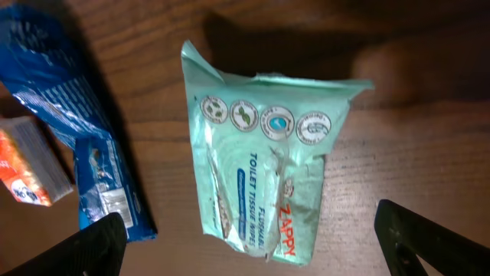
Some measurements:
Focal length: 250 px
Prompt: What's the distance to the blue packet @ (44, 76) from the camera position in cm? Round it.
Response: Approximately 14 centimetres

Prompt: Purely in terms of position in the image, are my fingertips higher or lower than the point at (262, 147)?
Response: Lower

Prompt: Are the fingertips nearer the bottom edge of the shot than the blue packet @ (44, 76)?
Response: Yes

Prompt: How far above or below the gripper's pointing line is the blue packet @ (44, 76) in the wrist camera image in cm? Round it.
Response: Up 4 centimetres

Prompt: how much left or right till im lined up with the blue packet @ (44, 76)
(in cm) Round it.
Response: Left 11 centimetres

